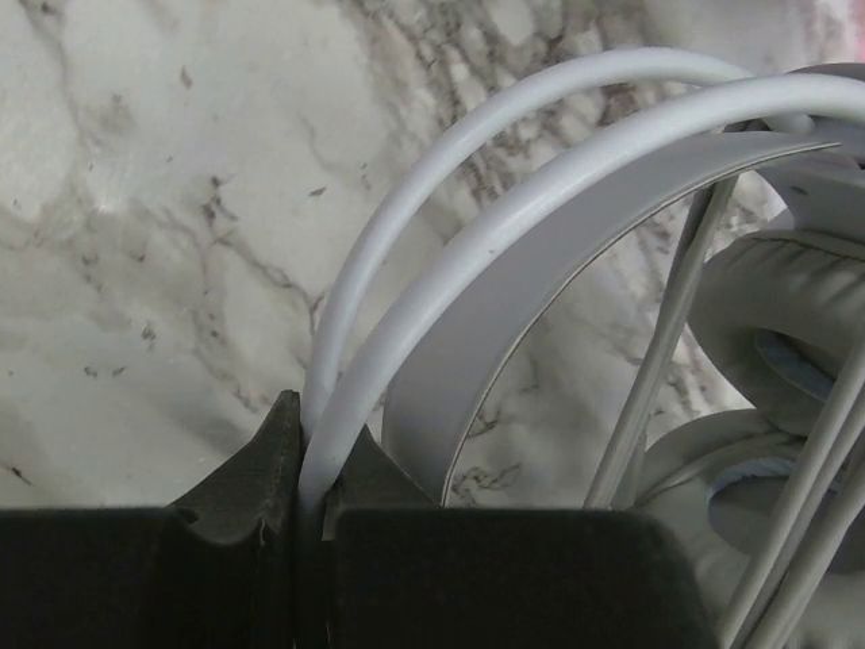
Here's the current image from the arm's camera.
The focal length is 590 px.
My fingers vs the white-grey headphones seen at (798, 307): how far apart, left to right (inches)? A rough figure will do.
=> 5 in right
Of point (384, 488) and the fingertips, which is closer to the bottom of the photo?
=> point (384, 488)
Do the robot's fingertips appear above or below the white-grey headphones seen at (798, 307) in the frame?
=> below
